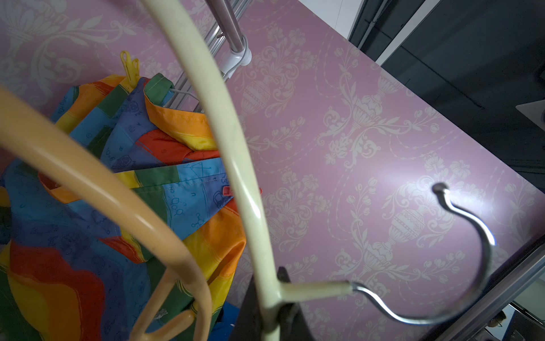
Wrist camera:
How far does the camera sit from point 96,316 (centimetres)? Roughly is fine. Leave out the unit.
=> 32
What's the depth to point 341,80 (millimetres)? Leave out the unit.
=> 540
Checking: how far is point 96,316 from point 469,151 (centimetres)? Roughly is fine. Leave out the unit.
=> 88
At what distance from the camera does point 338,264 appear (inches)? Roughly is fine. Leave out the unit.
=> 23
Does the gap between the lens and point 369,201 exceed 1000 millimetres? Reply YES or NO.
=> NO
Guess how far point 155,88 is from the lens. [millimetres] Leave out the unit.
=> 287
